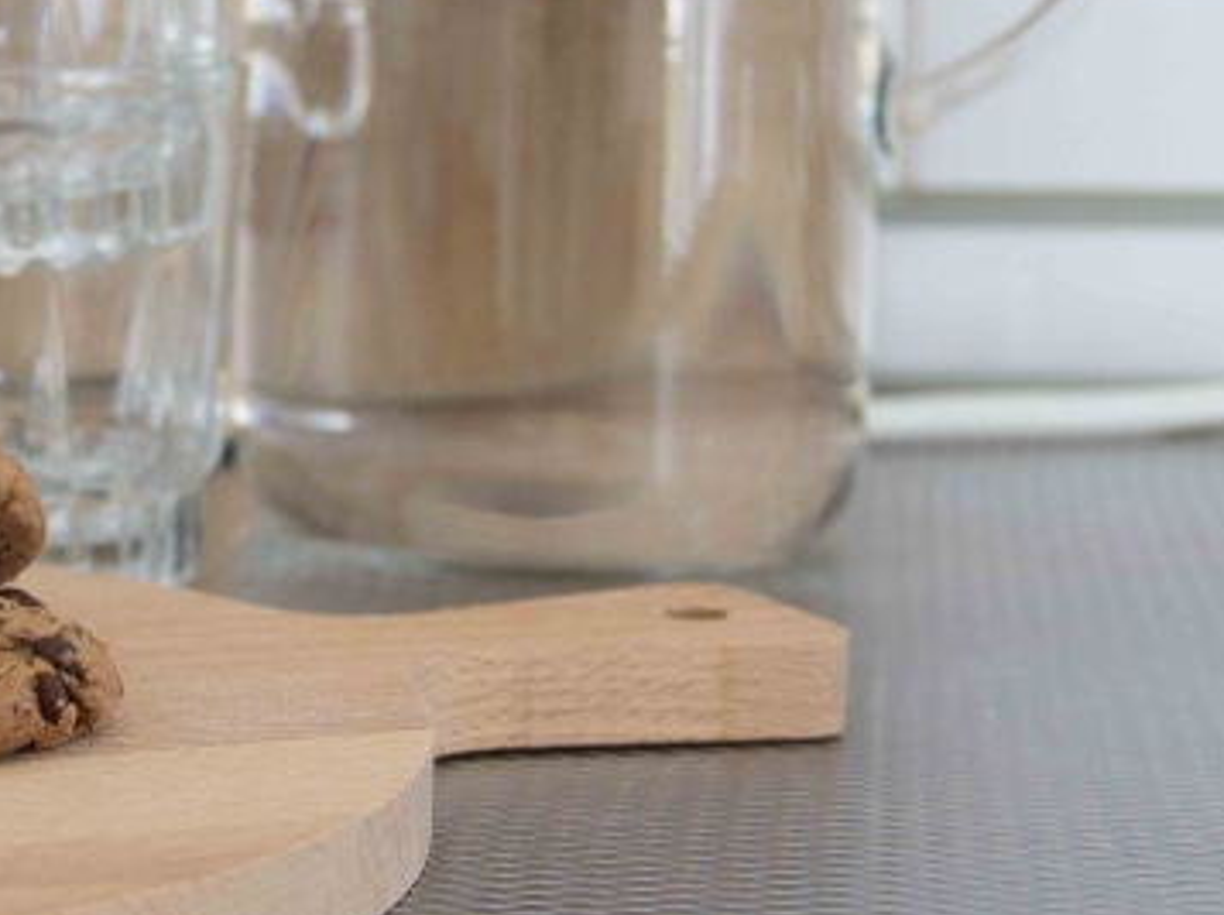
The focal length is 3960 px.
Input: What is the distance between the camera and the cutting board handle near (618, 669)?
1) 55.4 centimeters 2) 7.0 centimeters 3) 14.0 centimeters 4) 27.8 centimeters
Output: 1
